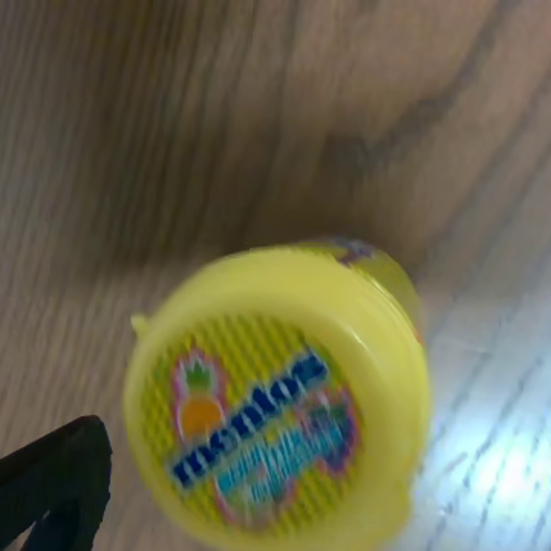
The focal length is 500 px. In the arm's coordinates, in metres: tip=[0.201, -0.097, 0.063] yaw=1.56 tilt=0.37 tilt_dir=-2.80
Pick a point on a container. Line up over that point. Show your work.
Container: pixel (277, 391)
Spot straight below the gripper: (341, 455)
Error right in the picture ≈ -0.008 m
Error up in the picture ≈ 0.018 m
Picture right, in the arm's axes = (cos(yaw), sin(yaw)) = (cos(1.56), sin(1.56)) = (0.011, 1.000)
Picture up, in the arm's axes = (-sin(yaw), cos(yaw)) = (-1.000, 0.011)
Move = error right × picture right + error up × picture up = -0.008 × (0.011, 1.000) + 0.018 × (-1.000, 0.011) = (-0.018, -0.008) m
Target = tip + move = (0.201, -0.097) + (-0.018, -0.008) = (0.183, -0.105) m
Length of the move = √((-0.018)² + (-0.008)²) = 0.01970 m
Already lined up (within 0.02 m)? 0.01970 < 0.02, so yes
